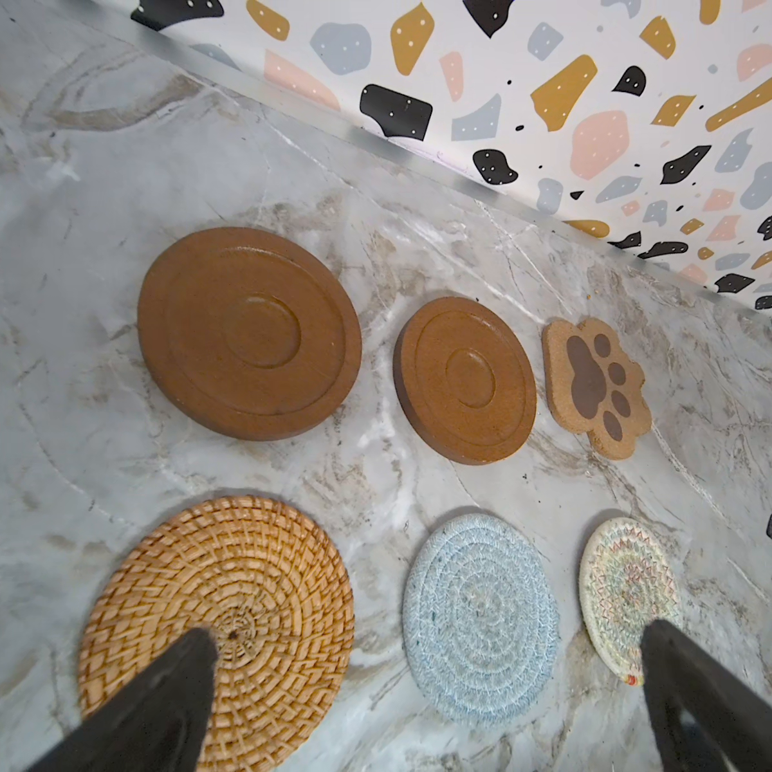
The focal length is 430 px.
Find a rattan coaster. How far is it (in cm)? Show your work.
Location: (237, 569)
Endpoints: (113, 575), (340, 684)
Span in pixels = sqrt((340 - 113)^2 + (684 - 575)^2) = 252 px
Actual span ≈ 10.7 cm
Distance from the camera = focal length * actual span / span in pixels = 430 * 10.7 / 252 = 18.3 cm
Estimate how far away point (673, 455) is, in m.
0.399
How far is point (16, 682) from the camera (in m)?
0.153
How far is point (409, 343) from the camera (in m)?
0.270
